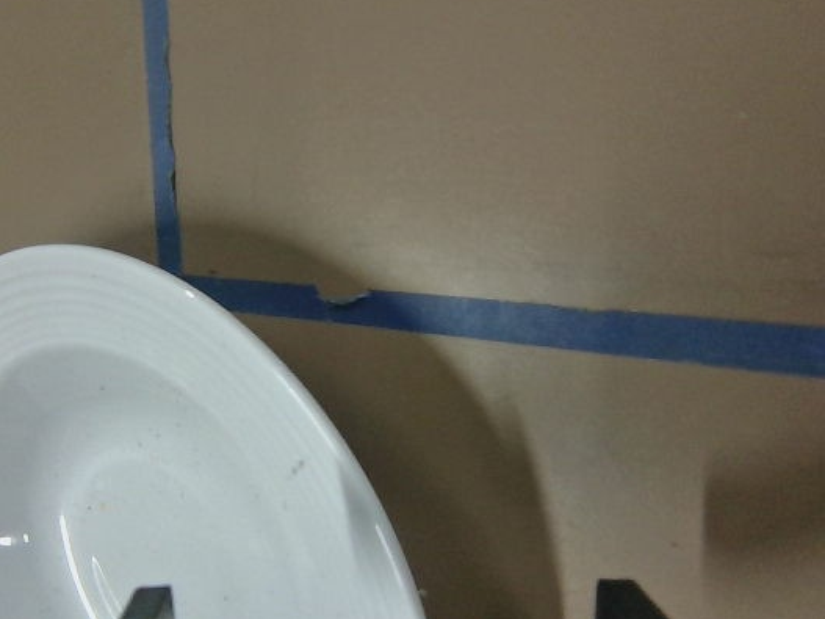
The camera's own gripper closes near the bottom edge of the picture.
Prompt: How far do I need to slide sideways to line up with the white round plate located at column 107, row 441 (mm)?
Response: Something like 86 mm to the left.

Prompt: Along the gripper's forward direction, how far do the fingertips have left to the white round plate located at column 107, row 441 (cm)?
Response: Approx. 8.8 cm.

